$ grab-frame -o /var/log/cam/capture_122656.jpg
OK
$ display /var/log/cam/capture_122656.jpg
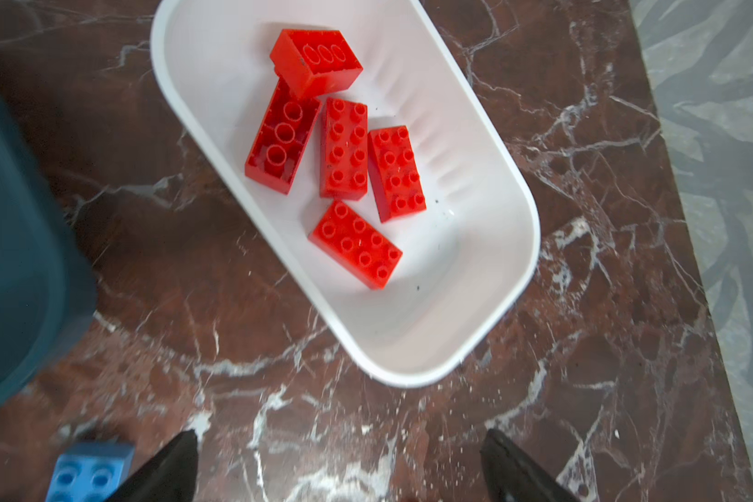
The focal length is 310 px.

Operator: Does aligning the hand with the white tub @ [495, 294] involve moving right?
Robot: yes
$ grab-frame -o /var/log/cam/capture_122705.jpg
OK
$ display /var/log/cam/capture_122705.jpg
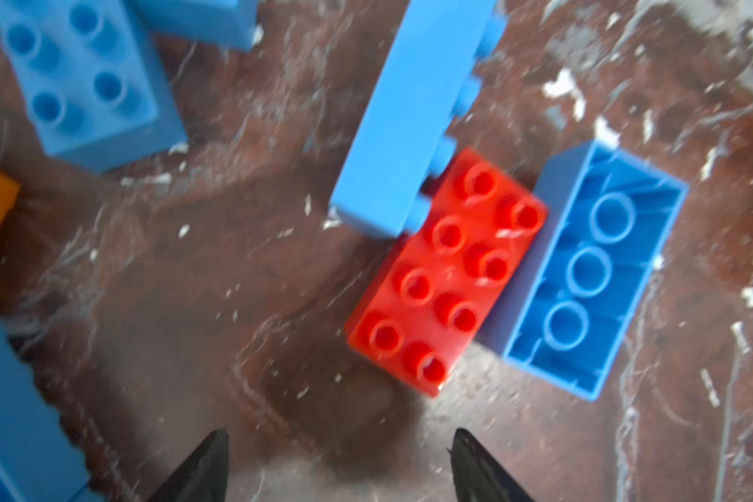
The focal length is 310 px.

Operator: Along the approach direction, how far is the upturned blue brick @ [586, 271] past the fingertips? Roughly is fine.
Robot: 22 millimeters
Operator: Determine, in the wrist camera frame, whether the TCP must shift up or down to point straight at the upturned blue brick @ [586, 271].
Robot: up
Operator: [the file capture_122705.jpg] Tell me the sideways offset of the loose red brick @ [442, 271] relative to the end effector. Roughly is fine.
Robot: 32 millimeters to the right
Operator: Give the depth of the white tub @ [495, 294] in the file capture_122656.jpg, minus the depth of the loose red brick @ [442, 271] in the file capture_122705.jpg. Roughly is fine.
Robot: 115 millimeters
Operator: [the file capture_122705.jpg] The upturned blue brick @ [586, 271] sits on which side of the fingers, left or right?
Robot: right
